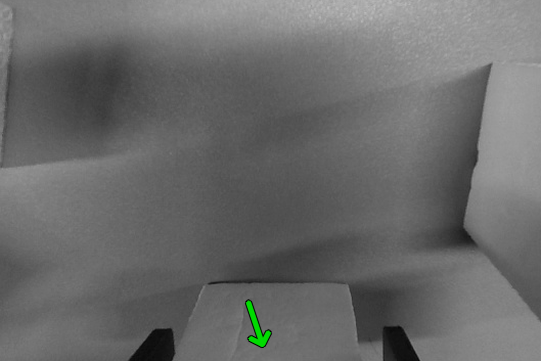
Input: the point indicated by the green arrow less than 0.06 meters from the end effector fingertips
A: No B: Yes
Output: B
